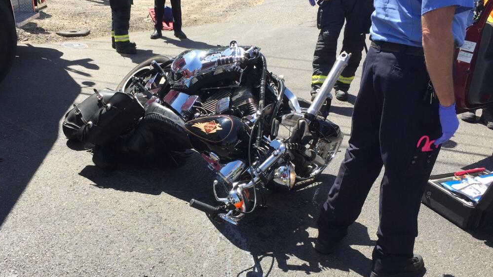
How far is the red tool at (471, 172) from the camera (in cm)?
428.1
